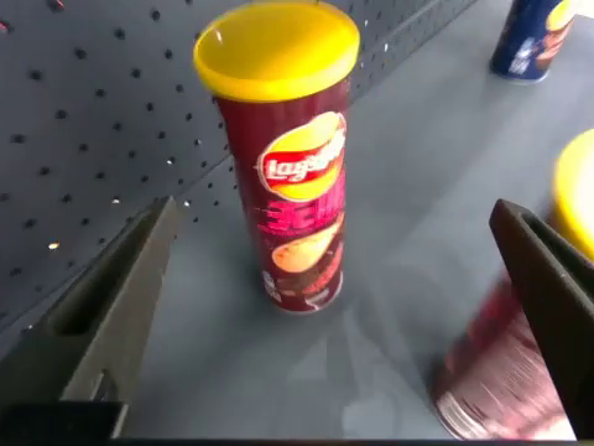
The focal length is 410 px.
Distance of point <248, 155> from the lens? 195 mm
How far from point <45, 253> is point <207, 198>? 138 mm
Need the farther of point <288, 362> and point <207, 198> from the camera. Point <207, 198>
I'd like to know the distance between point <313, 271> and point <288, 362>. 74 mm
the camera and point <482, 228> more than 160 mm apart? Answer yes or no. Yes
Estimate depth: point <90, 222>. 297 mm
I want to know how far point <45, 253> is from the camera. 282 mm
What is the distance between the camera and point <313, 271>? 270 mm
